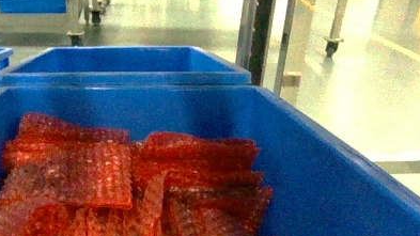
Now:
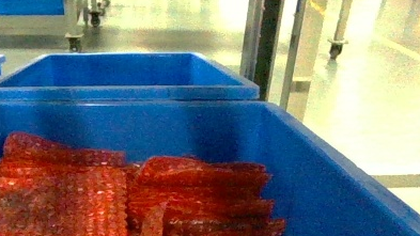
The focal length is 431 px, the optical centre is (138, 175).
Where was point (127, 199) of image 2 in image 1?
[132, 169]
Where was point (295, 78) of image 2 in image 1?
[287, 72]
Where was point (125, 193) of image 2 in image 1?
[130, 164]
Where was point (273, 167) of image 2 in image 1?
[262, 143]
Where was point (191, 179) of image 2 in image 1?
[189, 153]
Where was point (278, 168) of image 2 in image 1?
[266, 143]
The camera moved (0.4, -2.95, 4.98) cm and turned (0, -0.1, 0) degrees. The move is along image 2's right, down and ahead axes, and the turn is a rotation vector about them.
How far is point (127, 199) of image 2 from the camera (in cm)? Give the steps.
Same point in image 1: (132, 169)
Lens distortion: small
With the camera's turn undone = (132, 169) rotated by (0, 0.1, 0) degrees = (133, 169)
Shift in y = 169 - 199 = -30 px
Pixels from centre = 169 - 175 = -6 px
Depth = (focal length × move down - pixels from centre × move ahead) / shift = (431 × (-2.95) - (-6) × 4.98) / (-30) = (-1271.45 - (-29.88)) / (-30) = -1241.57 / (-30) = 41.4 cm
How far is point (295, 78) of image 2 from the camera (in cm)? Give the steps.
Same point in image 1: (287, 72)
Lens distortion: small
With the camera's turn undone = (287, 72) rotated by (0, 0.1, 0) degrees = (288, 72)
Shift in x = 288 - 295 = -7 px, too small to triangulate
Depth by eye ≈ 76.9 cm
